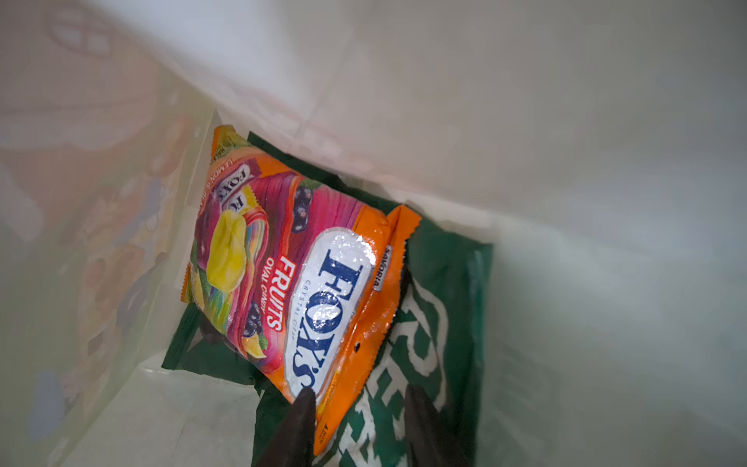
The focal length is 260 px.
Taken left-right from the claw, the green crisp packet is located 3 cm to the right.
